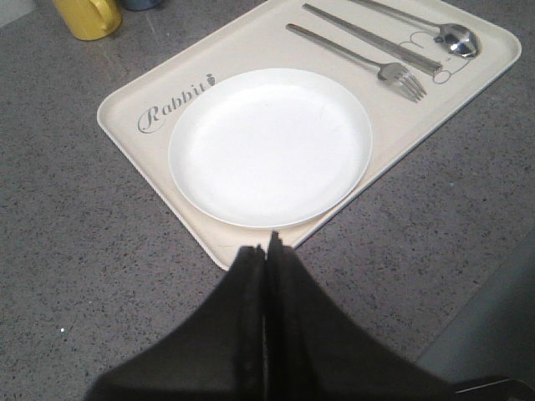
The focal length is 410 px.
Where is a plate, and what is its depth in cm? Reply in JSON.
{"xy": [270, 148], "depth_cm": 38.4}
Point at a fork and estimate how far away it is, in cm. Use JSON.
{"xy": [394, 74], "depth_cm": 42.1}
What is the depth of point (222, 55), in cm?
47.4
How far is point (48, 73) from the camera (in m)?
0.497
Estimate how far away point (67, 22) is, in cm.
50.8
